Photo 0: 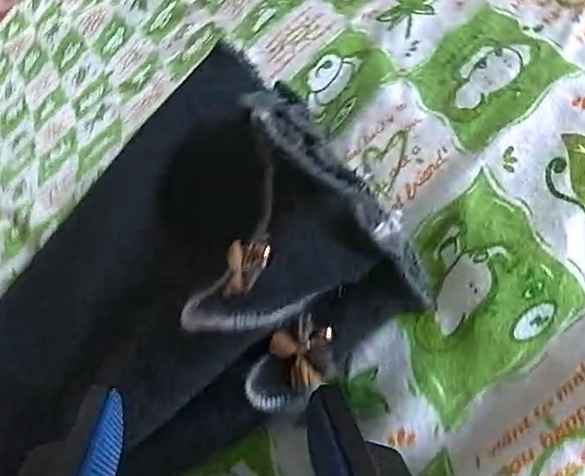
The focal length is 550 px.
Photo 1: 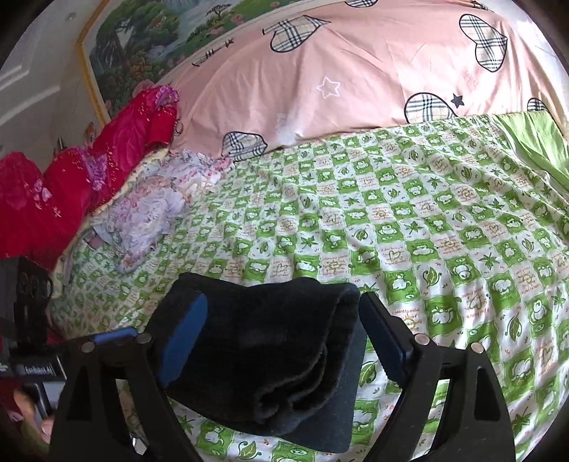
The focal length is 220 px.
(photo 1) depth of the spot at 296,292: 146 millimetres
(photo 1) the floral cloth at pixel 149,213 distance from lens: 504 millimetres
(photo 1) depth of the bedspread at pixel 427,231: 254 millimetres
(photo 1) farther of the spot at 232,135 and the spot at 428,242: the spot at 232,135
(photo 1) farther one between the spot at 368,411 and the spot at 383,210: the spot at 383,210
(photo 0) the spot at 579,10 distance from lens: 131 millimetres
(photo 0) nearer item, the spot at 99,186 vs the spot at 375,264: the spot at 375,264
